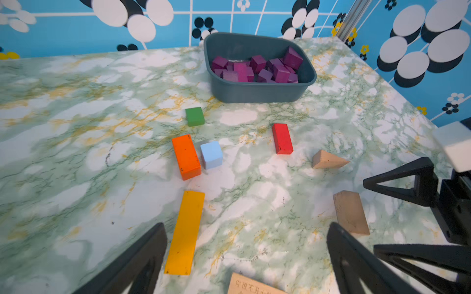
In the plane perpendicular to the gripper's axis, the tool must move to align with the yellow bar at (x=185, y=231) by 0.076m to the left and 0.110m down.
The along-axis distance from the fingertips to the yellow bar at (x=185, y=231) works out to 0.077m.
